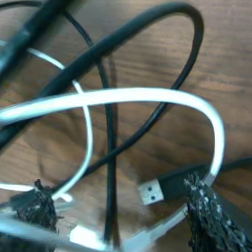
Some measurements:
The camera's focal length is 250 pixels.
Input: How far left or right should I steer the arm to line up with the small usb plug at (153,190)? Answer in mm.
Output: 25 mm right.
Input: How far does the camera sit from the small usb plug at (153,190)? Answer in mm.
Output: Roughly 148 mm.
